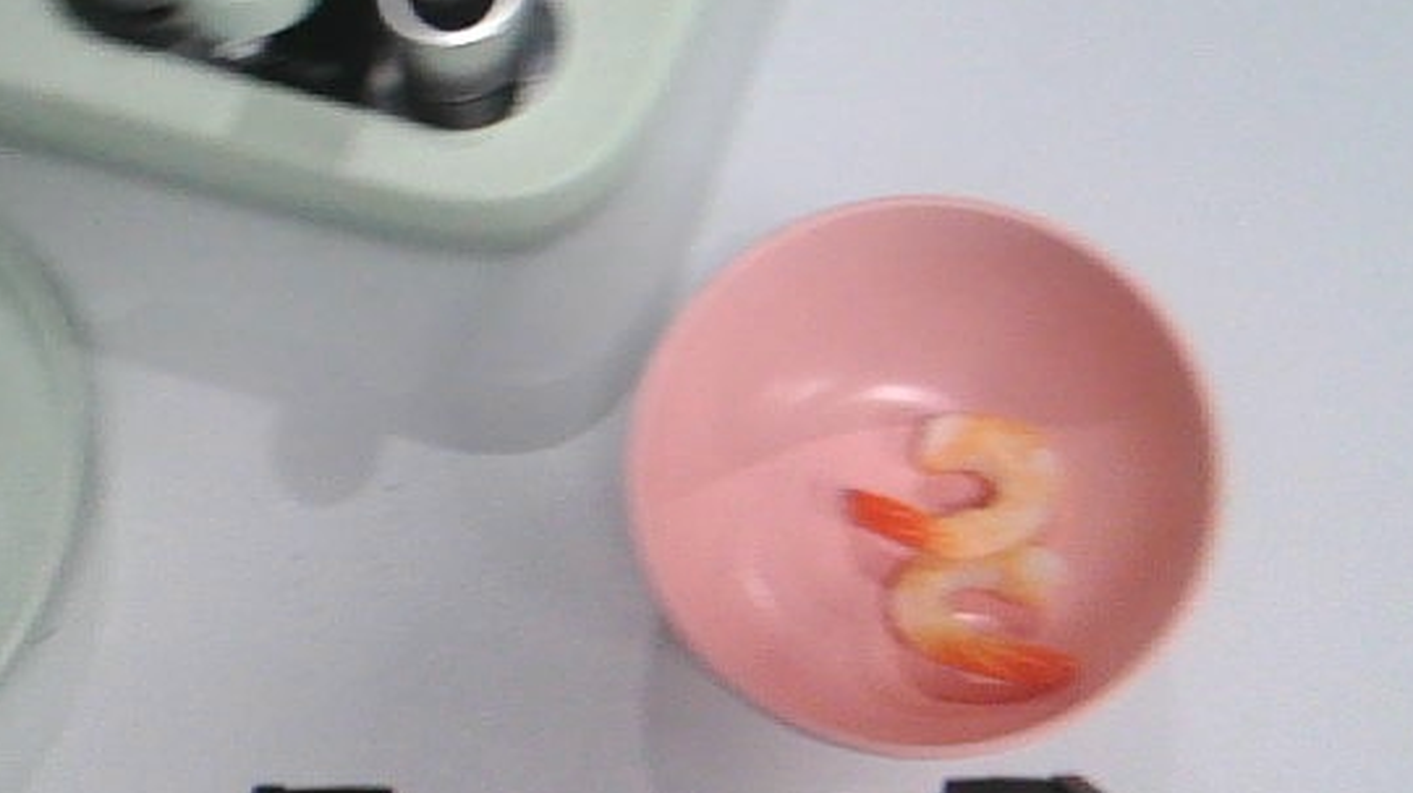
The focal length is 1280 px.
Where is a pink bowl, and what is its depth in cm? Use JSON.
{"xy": [890, 312], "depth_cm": 33.8}
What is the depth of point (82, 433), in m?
0.346
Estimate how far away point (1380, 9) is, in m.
0.405
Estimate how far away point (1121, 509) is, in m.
0.320
